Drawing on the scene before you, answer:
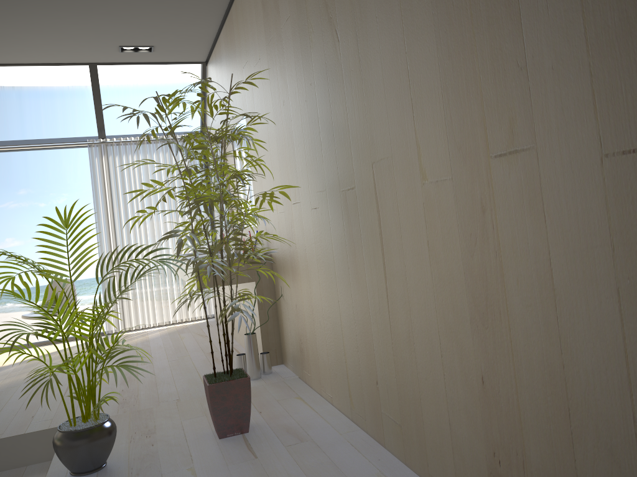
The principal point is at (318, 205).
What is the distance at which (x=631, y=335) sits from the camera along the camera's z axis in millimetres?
1085

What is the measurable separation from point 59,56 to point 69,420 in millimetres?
3830

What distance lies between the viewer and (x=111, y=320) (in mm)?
5802

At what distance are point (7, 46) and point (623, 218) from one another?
201 inches

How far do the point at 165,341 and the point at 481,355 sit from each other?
4.19 meters

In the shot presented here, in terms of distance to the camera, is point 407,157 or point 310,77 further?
point 310,77

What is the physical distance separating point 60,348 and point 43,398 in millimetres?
1911

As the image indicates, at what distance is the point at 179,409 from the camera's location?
3094 millimetres

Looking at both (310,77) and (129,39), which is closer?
(310,77)

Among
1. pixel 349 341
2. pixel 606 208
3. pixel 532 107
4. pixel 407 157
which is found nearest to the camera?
pixel 606 208

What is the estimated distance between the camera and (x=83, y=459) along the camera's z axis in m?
2.29

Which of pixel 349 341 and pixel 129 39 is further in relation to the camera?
pixel 129 39

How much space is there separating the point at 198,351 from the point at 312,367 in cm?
174

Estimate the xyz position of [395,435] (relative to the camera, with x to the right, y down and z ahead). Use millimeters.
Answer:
(306, 912, 2178)

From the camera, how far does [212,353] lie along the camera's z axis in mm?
2644

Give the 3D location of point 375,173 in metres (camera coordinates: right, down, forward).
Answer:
(0.22, -0.12, 2.13)

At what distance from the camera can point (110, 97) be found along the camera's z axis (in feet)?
51.8

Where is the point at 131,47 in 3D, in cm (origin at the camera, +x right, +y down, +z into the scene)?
(-175, -149, 517)

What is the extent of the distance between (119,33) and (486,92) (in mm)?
4091

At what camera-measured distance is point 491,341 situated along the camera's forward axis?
152 centimetres

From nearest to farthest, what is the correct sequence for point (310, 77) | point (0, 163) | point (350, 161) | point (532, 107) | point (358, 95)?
point (532, 107) → point (358, 95) → point (350, 161) → point (310, 77) → point (0, 163)

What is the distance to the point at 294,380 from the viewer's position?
3420 millimetres

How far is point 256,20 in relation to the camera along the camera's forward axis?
363 centimetres
